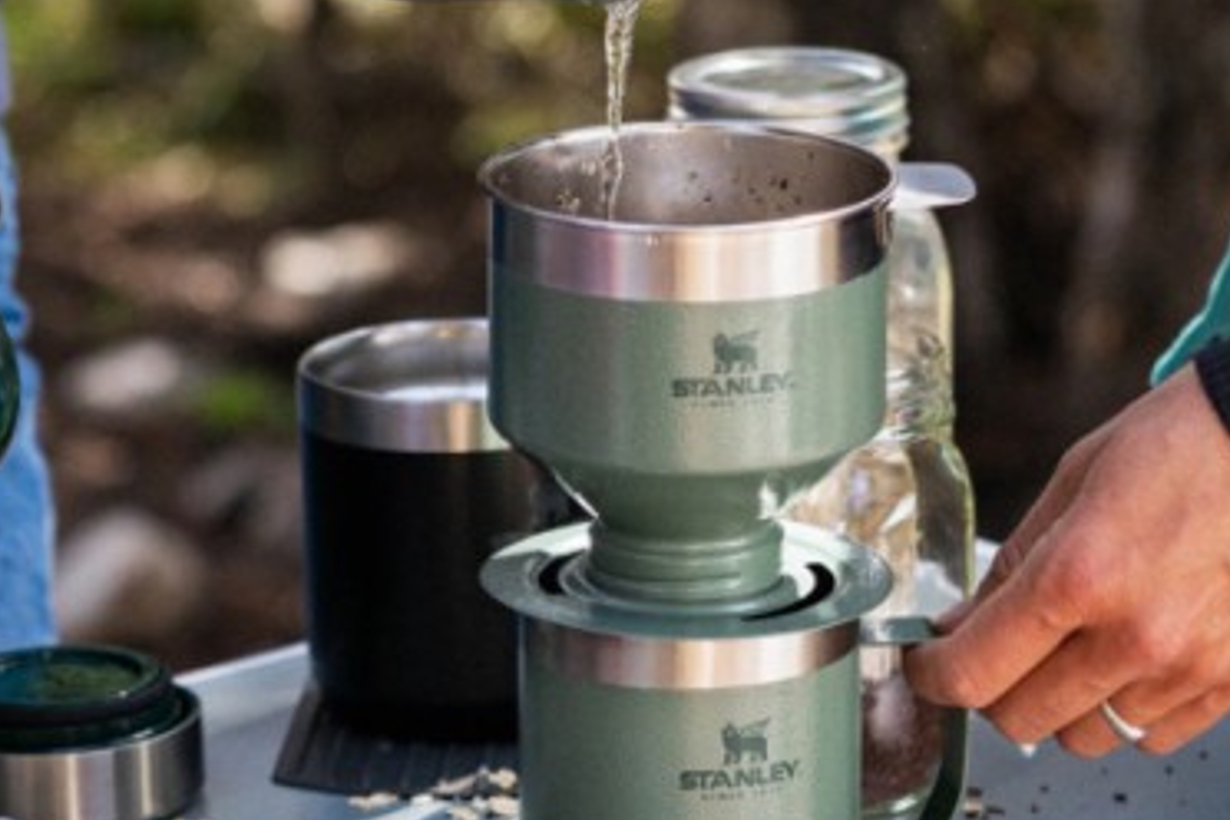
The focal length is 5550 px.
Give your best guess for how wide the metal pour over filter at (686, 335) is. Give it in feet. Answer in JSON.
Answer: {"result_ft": 0.4}
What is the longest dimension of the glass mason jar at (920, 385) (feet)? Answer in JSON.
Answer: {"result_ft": 0.7}
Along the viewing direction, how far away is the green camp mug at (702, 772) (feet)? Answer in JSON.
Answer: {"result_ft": 4.8}
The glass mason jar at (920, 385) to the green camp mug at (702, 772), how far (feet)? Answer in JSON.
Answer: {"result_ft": 0.7}
